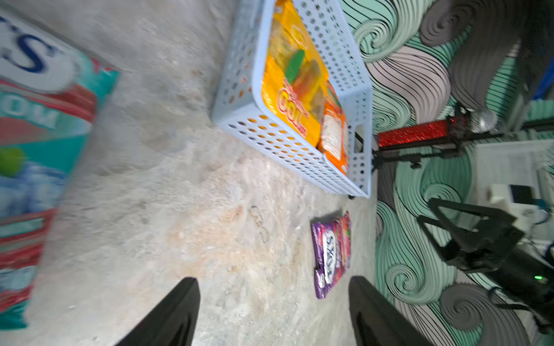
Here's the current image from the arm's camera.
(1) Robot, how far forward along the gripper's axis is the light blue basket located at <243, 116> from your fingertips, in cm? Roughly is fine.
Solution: 12
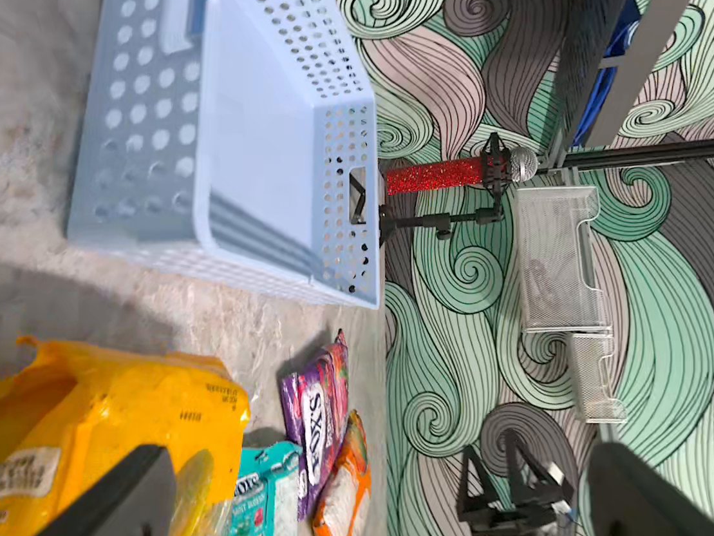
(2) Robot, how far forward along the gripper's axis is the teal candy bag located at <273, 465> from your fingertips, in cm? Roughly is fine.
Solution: 18
